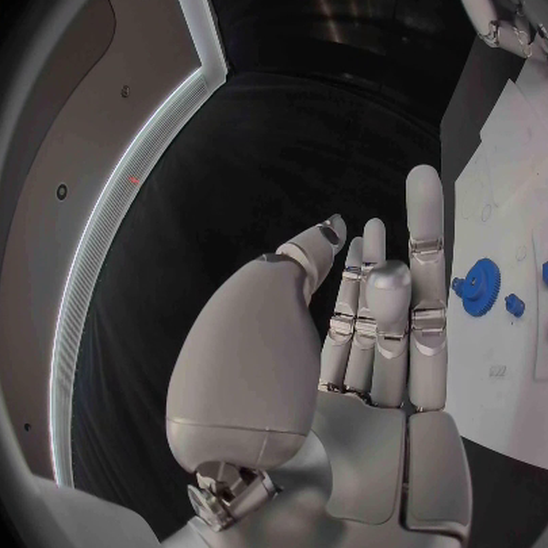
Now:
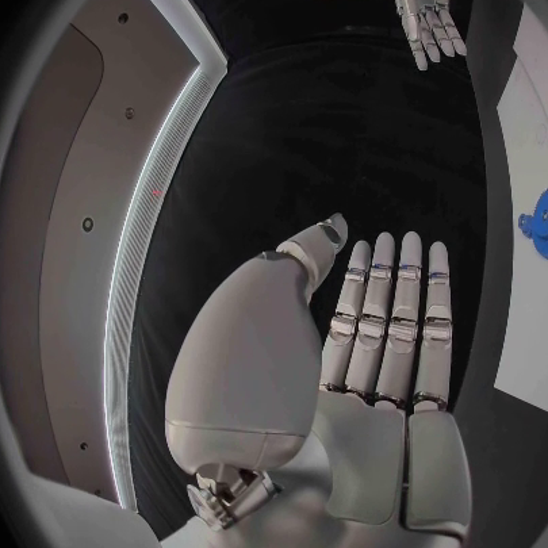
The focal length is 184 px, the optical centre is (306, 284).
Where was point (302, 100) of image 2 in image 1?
[288, 133]
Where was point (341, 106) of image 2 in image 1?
[322, 148]
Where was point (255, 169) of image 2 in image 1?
[233, 187]
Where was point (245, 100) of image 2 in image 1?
[236, 116]
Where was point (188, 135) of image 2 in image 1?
[175, 132]
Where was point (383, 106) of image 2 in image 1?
[360, 157]
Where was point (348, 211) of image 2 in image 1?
hidden
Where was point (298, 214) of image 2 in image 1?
[266, 240]
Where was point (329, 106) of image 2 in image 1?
[312, 145]
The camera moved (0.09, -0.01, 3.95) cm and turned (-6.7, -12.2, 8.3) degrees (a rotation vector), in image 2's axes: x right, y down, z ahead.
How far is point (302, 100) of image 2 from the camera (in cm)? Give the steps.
Match in image 1: (288, 133)
Lens distortion: too large to triangulate
Depth ≈ 69.2 cm
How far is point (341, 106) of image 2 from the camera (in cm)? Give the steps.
Match in image 1: (322, 148)
Lens distortion: too large to triangulate
Depth ≈ 61.5 cm
